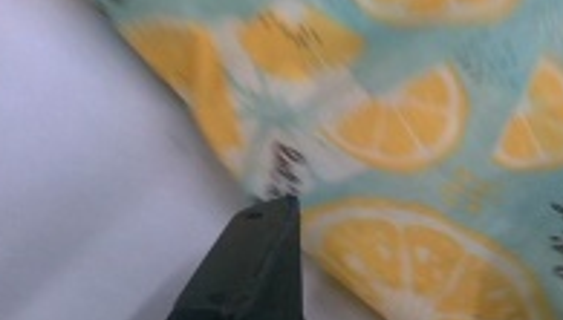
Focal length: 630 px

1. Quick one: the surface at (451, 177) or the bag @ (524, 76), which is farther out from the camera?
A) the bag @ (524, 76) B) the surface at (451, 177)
A)
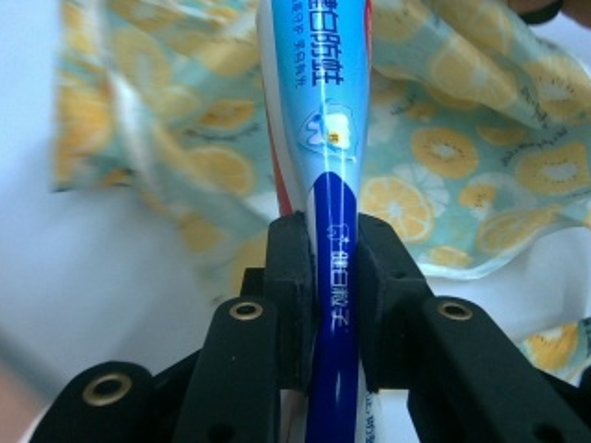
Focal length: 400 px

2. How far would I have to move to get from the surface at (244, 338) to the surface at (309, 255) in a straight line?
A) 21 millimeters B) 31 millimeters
B)
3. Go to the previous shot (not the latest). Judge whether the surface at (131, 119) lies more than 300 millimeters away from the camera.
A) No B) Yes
A)
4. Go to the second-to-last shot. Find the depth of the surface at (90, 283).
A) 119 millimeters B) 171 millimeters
A)
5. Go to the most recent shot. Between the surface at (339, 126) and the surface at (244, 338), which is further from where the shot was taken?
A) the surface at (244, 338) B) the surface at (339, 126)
B)
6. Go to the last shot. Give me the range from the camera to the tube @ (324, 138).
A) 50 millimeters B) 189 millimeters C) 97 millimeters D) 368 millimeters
C)
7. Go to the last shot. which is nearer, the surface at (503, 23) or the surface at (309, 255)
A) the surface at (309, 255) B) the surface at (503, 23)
A)
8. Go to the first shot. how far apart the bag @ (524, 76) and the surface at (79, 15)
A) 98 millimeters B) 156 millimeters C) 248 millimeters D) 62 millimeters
A)
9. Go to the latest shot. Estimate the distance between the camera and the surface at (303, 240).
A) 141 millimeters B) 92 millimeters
B)
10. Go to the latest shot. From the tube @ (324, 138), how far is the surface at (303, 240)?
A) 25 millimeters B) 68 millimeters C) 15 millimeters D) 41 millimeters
A)
